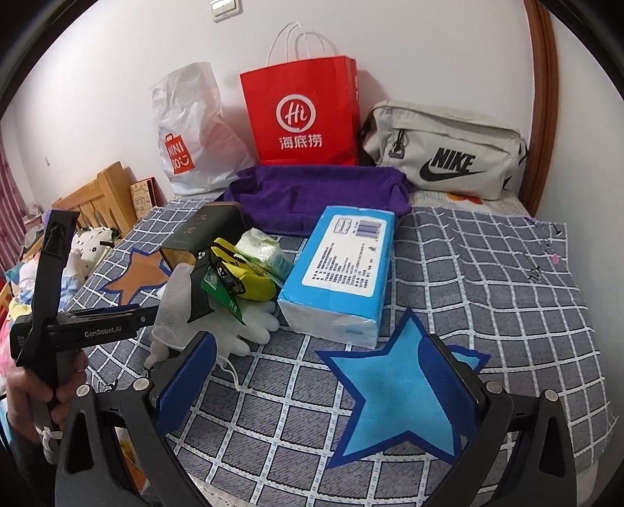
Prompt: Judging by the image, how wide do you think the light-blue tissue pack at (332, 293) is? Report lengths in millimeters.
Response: 88 millimeters

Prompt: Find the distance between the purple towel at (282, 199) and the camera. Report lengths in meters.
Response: 0.433 meters

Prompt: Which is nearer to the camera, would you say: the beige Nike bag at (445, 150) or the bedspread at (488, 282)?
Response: The bedspread

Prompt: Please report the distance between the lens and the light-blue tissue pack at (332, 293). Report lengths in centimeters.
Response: 20.4 centimeters

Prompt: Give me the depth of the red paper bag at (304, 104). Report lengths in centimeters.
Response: 40.5 centimeters

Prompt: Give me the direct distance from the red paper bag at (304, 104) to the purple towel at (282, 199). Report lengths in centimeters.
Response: 20.7 centimeters

